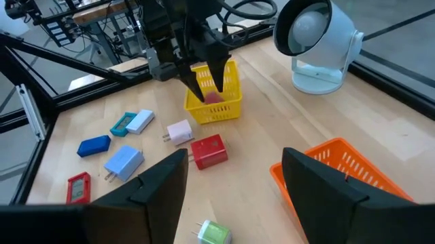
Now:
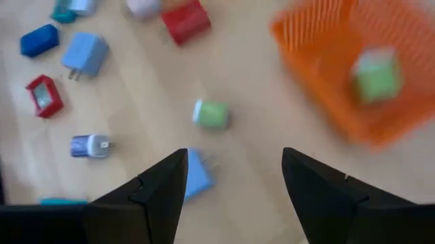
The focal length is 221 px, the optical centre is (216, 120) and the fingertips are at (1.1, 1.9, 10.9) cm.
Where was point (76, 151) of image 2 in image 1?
out of view
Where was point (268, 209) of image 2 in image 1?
out of view
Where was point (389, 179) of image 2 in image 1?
out of view
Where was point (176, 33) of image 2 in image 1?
[199, 159]
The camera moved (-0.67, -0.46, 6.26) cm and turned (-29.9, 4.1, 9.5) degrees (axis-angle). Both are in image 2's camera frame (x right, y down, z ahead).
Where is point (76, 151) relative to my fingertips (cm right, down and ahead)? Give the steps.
Match in image 1: out of view, so can't triangulate
Depth by eye ~ 27.5 cm
Right of the camera ~ -17.6 cm
Down from the camera ~ 3.9 cm
Offset = (right, down, depth) - fingertips = (-17.6, 3.9, 27.5) - (1.1, 1.9, 10.9) = (-18.7, 2.0, 16.6) cm
Is that point where the fingertips would close? no
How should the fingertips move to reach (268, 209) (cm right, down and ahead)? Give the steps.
Match in image 1: out of view, so can't triangulate
Depth by eye ~ 22.8 cm
Right of the camera = (x - centre x) * depth / focal length = (268 - 216) * 22.8 / 221 = 5.4 cm
Down from the camera = (y - centre y) * depth / focal length = (209 - 120) * 22.8 / 221 = 9.2 cm
Offset = (right, down, depth) - fingertips = (5.4, 9.2, 22.8) - (1.1, 1.9, 10.9) = (4.3, 7.3, 11.9) cm
Is that point where the fingertips would close? no
